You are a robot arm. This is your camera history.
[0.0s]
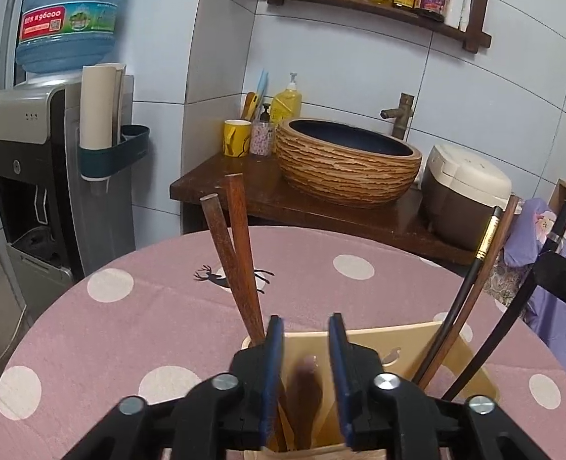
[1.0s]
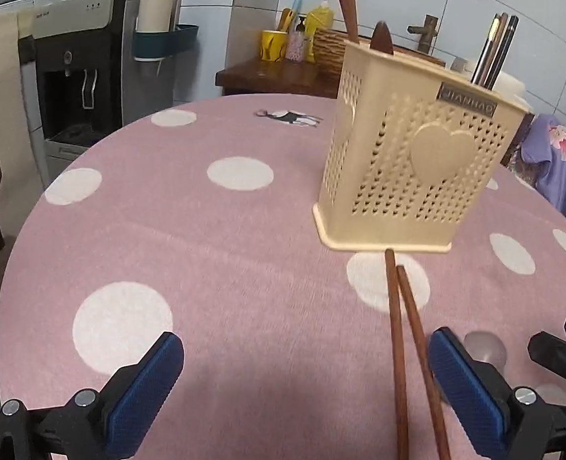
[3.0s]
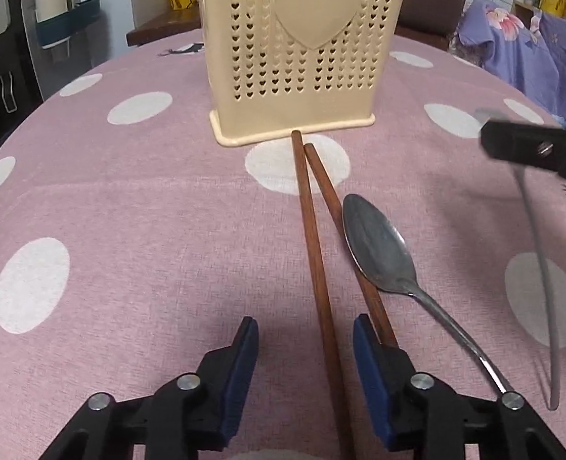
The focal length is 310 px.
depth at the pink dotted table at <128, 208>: 17.9 cm
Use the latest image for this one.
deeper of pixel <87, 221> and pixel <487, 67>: pixel <487, 67>
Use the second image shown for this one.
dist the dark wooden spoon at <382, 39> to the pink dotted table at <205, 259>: 18.9 cm
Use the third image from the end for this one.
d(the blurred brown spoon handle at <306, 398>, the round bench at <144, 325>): 23.9 cm
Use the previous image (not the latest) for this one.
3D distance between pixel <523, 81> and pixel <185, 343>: 135.6 cm
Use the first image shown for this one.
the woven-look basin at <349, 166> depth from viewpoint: 62.8 cm
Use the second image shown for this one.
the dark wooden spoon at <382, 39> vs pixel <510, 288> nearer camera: the dark wooden spoon at <382, 39>
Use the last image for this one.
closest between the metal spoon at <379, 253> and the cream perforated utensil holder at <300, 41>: the metal spoon
